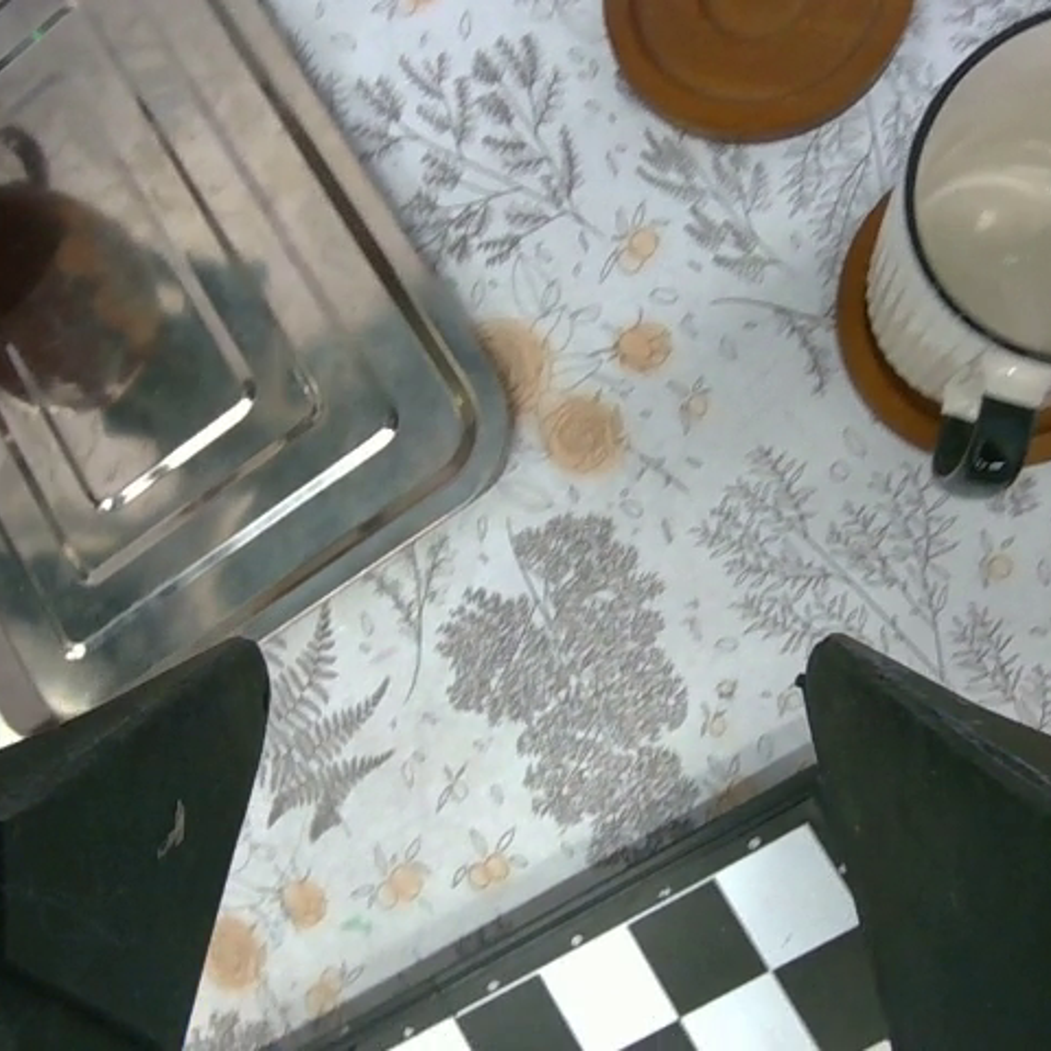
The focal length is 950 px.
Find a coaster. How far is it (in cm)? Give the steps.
Location: (747, 66)
Opposite edges: (622, 71), (881, 71)
Apparent size = 881 - 622 = 259 px
Physical size ~ 9.0 cm
Distance = focal length * physical size / apparent size = 950 * 9.0 / 259 = 33.0 cm
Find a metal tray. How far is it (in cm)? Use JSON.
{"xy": [134, 498], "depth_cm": 39.2}
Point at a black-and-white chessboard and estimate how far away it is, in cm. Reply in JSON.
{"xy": [708, 962], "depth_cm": 31.8}
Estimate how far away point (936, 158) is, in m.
0.265
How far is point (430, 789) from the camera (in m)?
0.362
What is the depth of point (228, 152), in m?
0.387
